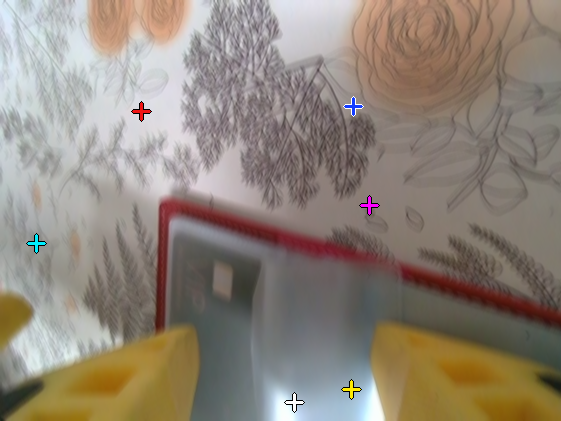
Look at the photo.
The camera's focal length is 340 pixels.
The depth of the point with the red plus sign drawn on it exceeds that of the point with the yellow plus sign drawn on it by 5 centimetres.
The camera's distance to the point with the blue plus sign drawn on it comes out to 9 centimetres.
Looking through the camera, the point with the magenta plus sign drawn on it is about 10 centimetres away.
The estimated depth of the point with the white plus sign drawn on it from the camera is 10 centimetres.
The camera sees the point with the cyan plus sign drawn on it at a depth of 24 centimetres.
